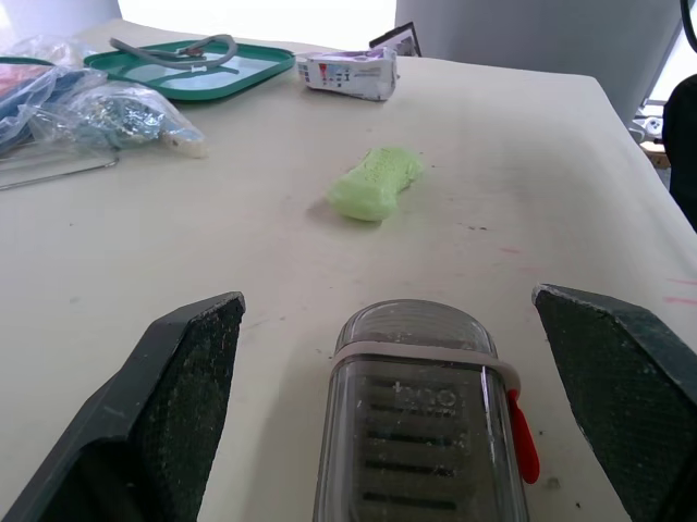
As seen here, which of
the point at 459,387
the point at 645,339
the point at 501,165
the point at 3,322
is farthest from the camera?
the point at 501,165

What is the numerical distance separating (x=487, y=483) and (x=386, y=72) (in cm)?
44.1

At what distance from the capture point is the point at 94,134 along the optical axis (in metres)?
0.36

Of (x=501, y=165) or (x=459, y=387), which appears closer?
(x=459, y=387)

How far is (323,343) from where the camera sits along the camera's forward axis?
0.21m

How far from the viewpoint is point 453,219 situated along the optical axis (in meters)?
0.30

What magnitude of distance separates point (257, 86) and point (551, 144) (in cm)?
34.1

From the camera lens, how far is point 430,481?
0.12 meters

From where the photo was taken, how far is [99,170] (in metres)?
0.35

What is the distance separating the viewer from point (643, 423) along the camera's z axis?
6.6 cm

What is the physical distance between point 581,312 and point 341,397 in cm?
8.2

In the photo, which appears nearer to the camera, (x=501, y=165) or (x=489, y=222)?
(x=489, y=222)

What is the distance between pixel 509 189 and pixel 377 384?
0.25 m

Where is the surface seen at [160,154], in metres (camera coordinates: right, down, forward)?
(-0.167, -0.096, 0.371)

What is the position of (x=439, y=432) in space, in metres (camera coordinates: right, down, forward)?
(0.026, 0.050, 0.129)

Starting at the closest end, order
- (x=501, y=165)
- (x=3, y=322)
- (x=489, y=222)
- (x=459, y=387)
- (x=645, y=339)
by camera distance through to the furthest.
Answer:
(x=645, y=339), (x=459, y=387), (x=3, y=322), (x=489, y=222), (x=501, y=165)

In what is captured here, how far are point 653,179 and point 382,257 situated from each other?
263 millimetres

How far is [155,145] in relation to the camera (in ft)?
1.27

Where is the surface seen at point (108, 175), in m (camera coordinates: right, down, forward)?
(-0.197, -0.072, 0.343)

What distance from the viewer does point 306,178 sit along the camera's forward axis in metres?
0.34

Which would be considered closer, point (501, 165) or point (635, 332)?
point (635, 332)

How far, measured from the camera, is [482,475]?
0.397 feet
